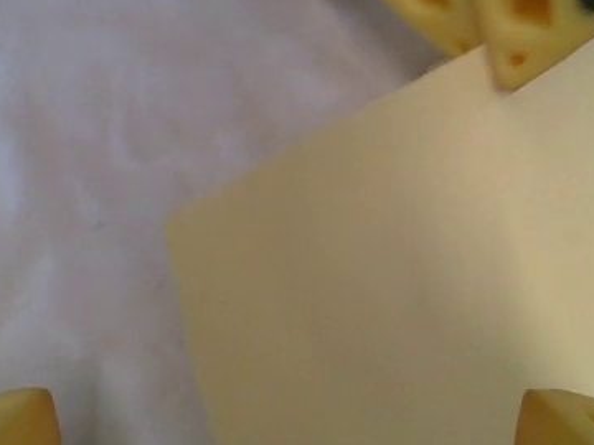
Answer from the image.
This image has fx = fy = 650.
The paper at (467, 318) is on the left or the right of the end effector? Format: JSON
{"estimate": "right"}
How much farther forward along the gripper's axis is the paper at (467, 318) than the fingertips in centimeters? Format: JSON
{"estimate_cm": 4}
